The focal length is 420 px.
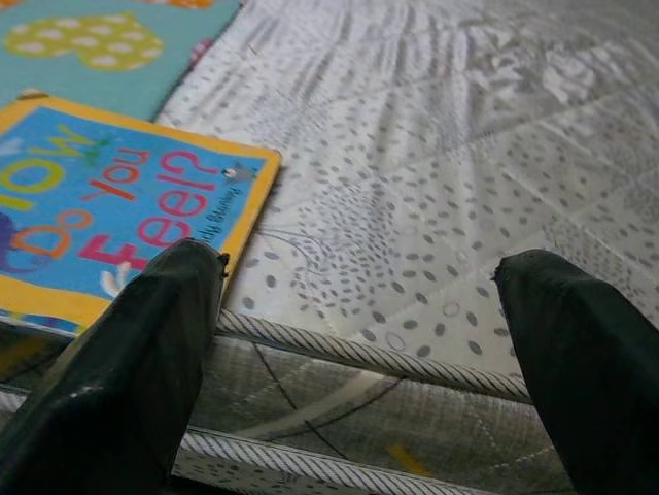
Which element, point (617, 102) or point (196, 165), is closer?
point (196, 165)

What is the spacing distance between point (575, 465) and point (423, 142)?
0.948 ft

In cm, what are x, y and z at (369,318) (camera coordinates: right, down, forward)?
(2.0, 3.8, 21.7)

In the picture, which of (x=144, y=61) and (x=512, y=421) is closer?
(x=512, y=421)

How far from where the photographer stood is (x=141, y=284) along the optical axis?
0.235 feet

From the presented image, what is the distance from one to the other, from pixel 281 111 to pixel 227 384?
222 millimetres

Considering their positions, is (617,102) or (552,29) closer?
(617,102)

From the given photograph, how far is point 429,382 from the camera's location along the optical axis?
19.9 centimetres

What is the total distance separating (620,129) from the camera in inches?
15.67

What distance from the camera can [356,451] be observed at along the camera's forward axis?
0.700ft

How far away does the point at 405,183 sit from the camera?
29.7 cm

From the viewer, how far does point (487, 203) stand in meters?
0.29

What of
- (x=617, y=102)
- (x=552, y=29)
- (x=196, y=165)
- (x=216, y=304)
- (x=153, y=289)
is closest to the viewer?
(x=153, y=289)

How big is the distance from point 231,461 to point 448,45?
0.46 metres

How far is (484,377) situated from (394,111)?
23.9 cm

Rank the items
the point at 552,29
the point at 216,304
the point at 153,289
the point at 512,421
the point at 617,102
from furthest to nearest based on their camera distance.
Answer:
1. the point at 552,29
2. the point at 617,102
3. the point at 512,421
4. the point at 216,304
5. the point at 153,289

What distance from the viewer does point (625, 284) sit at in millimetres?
259

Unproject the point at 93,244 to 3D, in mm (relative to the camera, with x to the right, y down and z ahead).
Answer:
(-117, 1, 207)

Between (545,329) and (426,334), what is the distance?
13.8 centimetres

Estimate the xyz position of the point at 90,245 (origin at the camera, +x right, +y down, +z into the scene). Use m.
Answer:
(-0.118, 0.001, 0.206)

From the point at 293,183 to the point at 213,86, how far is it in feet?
0.44

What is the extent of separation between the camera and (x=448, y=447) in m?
0.20

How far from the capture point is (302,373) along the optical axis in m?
0.20
